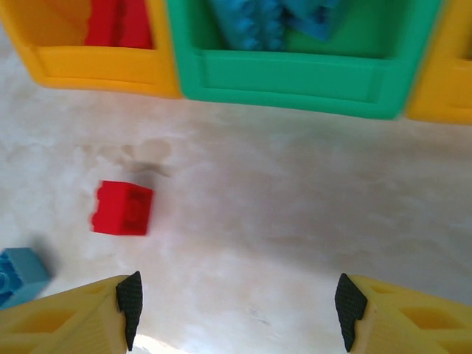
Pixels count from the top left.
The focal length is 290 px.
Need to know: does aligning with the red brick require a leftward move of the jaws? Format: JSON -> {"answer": true}
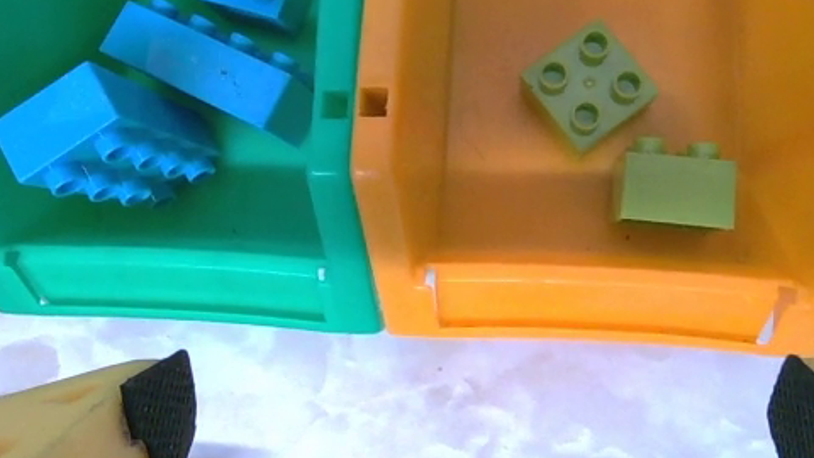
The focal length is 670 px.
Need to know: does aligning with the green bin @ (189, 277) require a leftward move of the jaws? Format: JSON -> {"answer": true}
